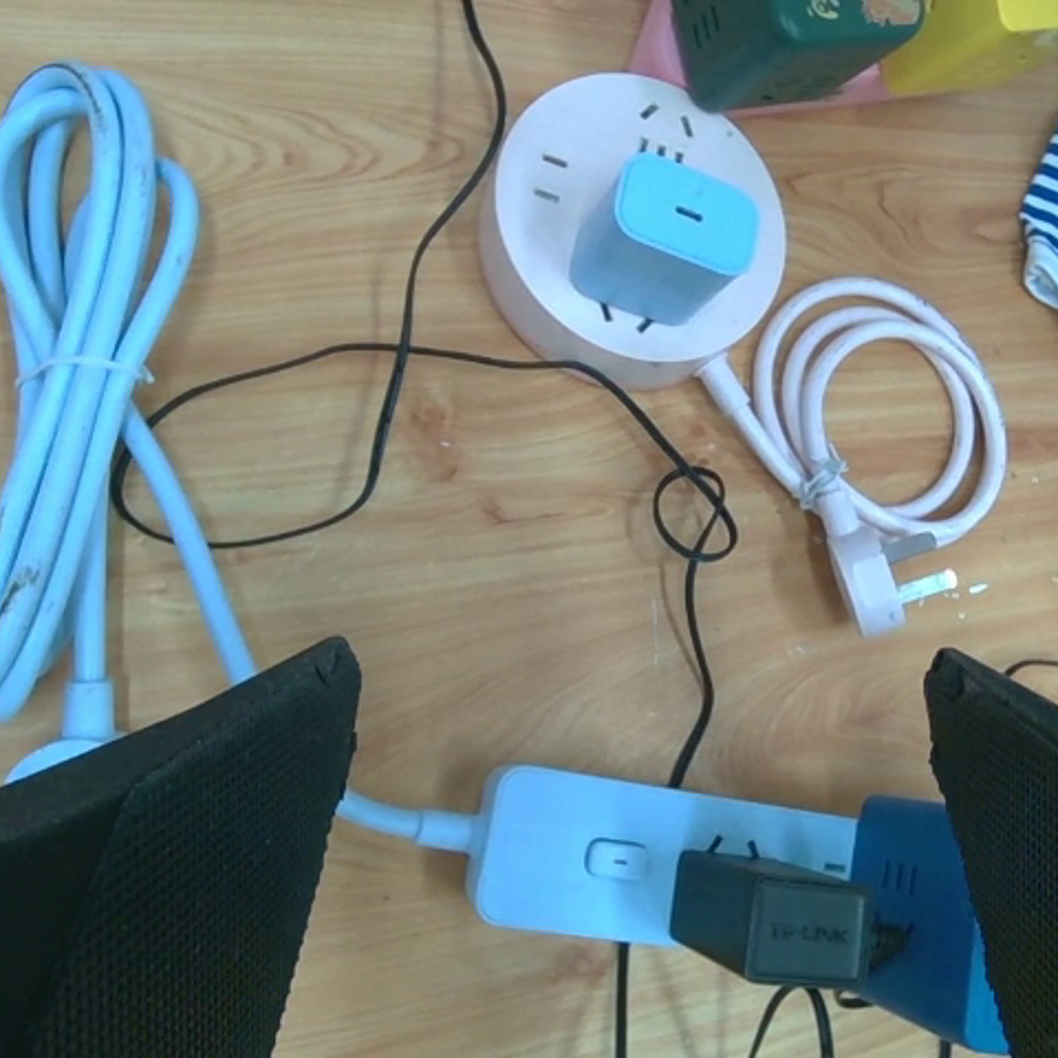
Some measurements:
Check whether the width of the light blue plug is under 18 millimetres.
no

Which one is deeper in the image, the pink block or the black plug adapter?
the pink block

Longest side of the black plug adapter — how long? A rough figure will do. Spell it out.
fifty-four millimetres

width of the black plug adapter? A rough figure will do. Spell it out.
twenty-eight millimetres

